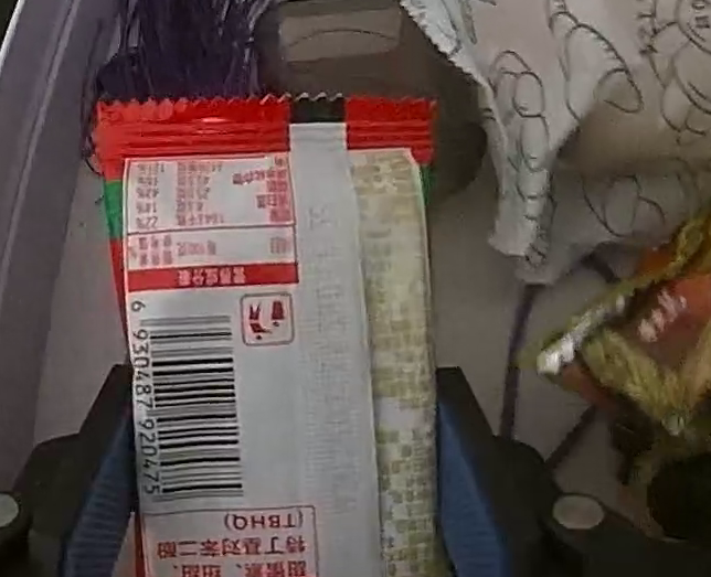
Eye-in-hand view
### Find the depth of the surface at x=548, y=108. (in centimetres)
11.7 cm.

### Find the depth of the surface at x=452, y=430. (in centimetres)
10.4 cm.

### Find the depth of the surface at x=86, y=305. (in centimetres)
15.0 cm.

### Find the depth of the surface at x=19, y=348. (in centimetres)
12.7 cm.

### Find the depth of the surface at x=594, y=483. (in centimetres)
15.9 cm.

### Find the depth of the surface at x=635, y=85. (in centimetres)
11.2 cm.

